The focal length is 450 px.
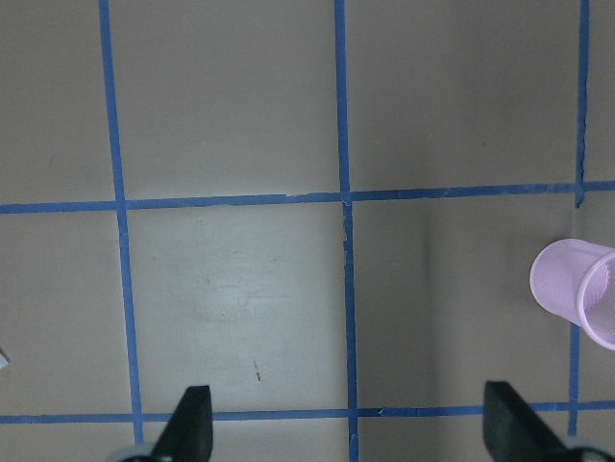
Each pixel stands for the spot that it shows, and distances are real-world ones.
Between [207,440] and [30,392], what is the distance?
47.5 centimetres

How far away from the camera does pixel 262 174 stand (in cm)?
47.0

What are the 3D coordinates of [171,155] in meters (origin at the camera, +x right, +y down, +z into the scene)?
(-0.146, -0.081, 0.470)

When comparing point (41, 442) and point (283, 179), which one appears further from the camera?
point (41, 442)

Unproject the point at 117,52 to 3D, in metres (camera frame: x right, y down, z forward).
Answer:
(-0.199, -0.186, 0.461)

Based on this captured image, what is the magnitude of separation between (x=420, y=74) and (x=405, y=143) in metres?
0.071

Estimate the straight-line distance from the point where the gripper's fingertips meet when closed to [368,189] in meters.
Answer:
0.328

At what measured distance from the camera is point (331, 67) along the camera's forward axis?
17.97 inches

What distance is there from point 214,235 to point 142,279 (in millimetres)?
94

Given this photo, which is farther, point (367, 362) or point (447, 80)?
point (367, 362)

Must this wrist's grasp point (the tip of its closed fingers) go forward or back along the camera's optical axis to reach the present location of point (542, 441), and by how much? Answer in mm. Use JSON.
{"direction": "back", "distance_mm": 50}

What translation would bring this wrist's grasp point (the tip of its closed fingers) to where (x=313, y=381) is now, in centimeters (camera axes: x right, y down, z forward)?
(-0.8, 10.7, 33.2)

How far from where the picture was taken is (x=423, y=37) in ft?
1.479

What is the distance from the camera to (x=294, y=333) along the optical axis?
19.16 inches

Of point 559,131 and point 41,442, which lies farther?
point 41,442

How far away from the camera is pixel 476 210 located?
46.7 cm

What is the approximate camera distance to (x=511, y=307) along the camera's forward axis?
1.566 feet

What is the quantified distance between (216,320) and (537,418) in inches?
15.95

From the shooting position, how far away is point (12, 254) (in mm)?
486

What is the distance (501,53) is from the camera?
450mm

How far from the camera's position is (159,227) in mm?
479

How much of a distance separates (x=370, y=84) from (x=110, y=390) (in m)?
0.438

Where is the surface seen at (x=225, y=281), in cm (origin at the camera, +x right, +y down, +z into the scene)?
(-9.2, 5.3, 48.3)

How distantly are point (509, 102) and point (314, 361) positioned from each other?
0.340 metres

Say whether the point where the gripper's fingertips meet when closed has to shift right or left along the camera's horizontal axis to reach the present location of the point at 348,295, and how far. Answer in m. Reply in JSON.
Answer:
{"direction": "right", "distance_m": 0.029}
